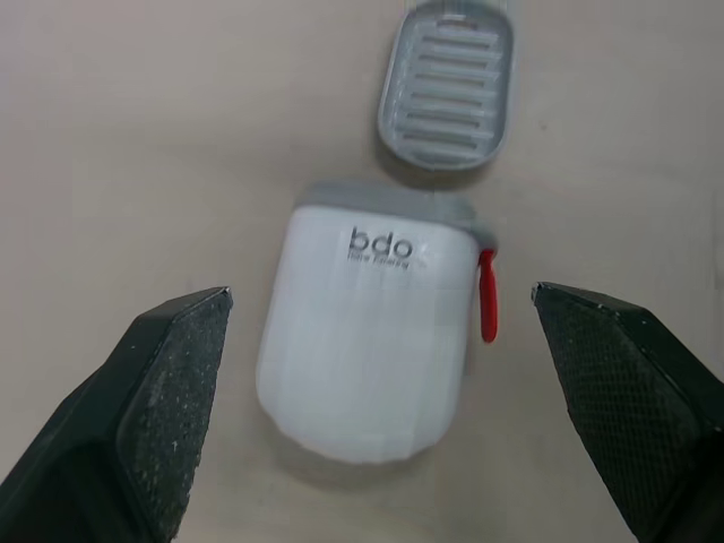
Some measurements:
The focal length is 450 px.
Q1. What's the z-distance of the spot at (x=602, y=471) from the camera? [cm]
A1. Close to 8 cm.

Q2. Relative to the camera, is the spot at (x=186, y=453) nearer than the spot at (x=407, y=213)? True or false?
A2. True.

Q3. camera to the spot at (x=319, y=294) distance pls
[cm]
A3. It's 13 cm away.

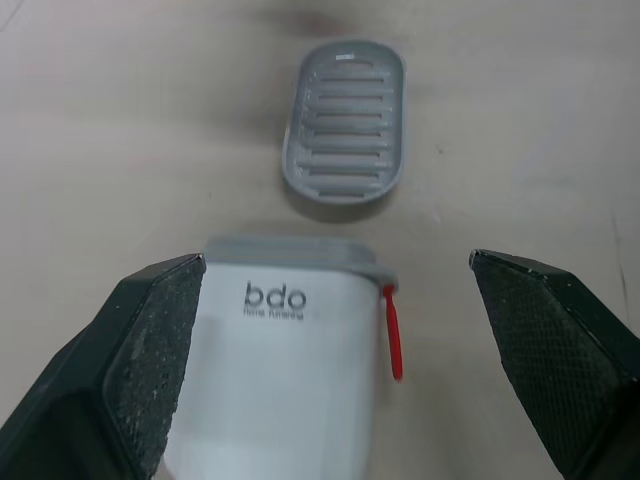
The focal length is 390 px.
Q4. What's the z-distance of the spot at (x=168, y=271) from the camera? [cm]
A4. Close to 8 cm.

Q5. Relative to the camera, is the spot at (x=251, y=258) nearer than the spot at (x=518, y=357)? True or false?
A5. False.

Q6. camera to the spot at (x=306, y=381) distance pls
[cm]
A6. It's 11 cm away.

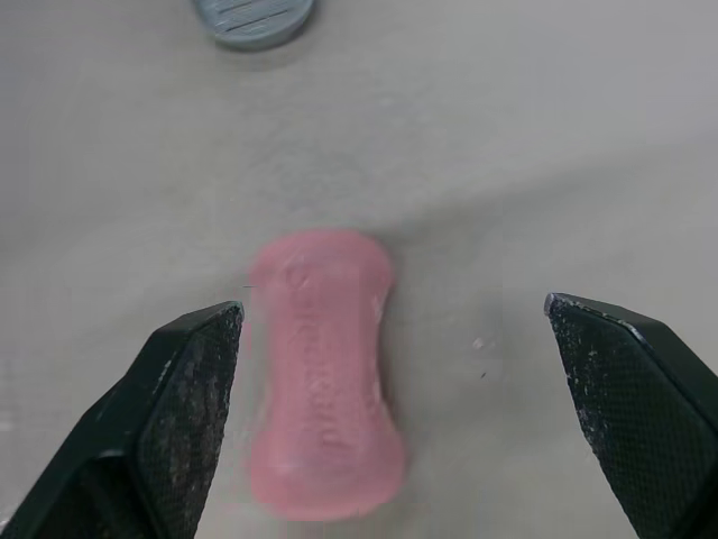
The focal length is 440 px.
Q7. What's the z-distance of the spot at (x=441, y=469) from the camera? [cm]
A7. Close to 13 cm.

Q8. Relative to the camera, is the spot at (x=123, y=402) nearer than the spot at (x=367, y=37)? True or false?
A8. True.

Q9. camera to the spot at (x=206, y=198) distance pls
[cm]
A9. It's 17 cm away.

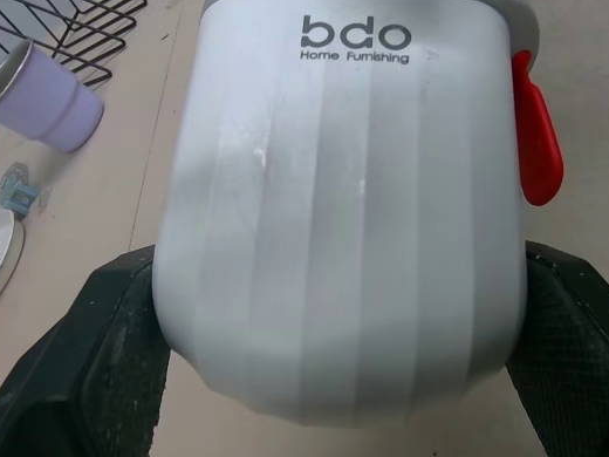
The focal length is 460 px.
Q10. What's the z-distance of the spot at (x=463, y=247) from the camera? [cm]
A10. Close to 7 cm.

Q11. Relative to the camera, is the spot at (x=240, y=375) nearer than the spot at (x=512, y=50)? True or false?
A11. True.

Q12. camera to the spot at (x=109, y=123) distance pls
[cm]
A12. It's 37 cm away.

